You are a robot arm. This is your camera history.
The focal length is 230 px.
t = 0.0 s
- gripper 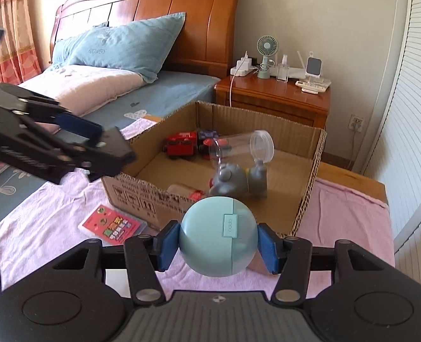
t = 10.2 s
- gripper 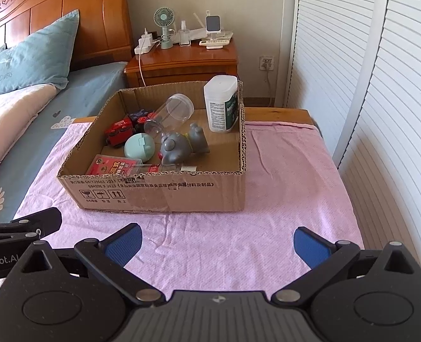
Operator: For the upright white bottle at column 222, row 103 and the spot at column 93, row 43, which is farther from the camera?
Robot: spot at column 93, row 43
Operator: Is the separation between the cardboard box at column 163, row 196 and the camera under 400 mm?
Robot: yes
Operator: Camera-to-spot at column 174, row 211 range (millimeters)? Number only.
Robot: 311
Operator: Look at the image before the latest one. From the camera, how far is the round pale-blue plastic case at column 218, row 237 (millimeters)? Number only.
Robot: 118
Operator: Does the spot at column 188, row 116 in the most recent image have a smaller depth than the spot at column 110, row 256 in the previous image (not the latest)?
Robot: no
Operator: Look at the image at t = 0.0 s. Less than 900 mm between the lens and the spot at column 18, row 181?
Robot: yes
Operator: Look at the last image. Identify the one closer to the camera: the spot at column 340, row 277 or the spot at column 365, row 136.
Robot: spot at column 340, row 277
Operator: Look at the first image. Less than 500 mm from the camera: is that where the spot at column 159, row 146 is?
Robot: yes
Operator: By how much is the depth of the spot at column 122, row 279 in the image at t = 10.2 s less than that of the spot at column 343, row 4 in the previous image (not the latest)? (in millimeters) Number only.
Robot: 726
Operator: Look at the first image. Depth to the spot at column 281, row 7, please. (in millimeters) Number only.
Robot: 940
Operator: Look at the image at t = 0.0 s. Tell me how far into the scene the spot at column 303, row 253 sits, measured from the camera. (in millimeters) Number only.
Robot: 80
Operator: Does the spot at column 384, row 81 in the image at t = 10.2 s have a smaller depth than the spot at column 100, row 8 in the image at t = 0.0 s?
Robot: yes
